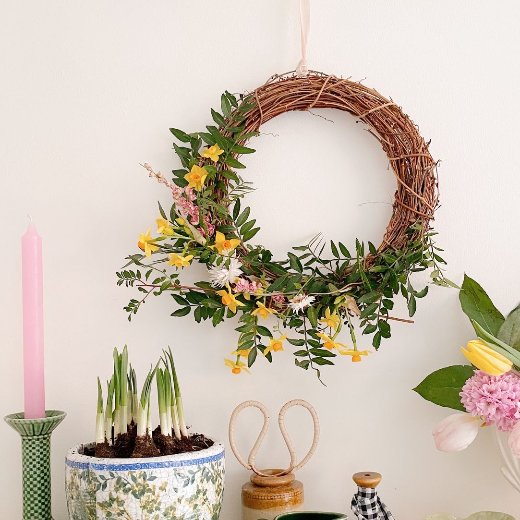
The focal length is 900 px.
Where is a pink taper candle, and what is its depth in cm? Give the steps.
Pixel: (32, 324)
Edges: (30, 221), (34, 417)
Span in pixels = √((34 − 30)² + (417 − 221)²) = 196 px
True span ≈ 21.7 cm
Distance from the camera = focal length × true span / span in pixels = 900 × 21.7 / 196 = 99.6 cm
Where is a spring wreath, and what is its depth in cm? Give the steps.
Pixel: (306, 270)
Edges: (119, 272), (436, 201)
Span in pixels = √((436 − 119)² + (272 − 201)²) = 325 px
True span ≈ 37.3 cm
Distance from the camera = focal length × true span / span in pixels = 900 × 37.3 / 325 = 103.3 cm
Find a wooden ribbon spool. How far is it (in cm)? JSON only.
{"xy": [368, 484], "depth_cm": 99.2}
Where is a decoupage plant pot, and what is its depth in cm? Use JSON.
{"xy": [144, 513], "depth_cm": 88.3}
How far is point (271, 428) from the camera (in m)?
1.07
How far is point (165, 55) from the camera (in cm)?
107.7
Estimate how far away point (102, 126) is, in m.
1.08
